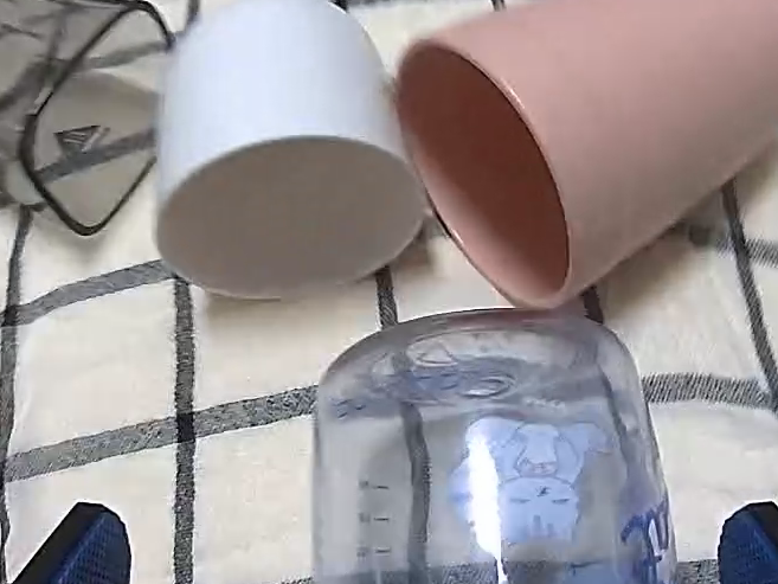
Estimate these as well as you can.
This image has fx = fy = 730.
Which side of the frame, left or right, would you cut away to lose the white cup located at x=284, y=177 while keeping the pink cup located at x=566, y=122?
Answer: Left
If the arms must not cross, with one working from the image's left and the other from its right, which object goes to the right arm, the white cup located at x=284, y=177 or the pink cup located at x=566, y=122?
Answer: The pink cup
